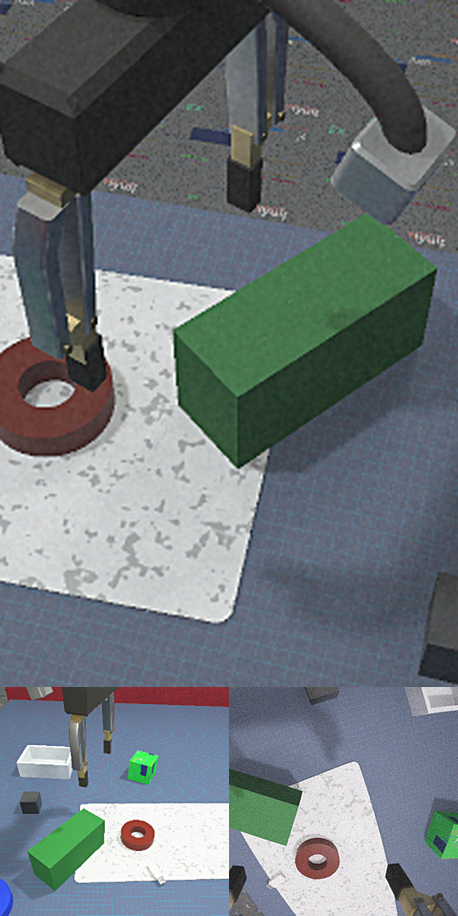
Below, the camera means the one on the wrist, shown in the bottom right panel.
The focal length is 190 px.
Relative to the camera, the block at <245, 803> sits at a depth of 194 mm.
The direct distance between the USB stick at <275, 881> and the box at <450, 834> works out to 303 mm.
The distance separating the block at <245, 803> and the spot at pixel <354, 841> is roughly 182 mm.
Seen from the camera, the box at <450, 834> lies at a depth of 261 mm.
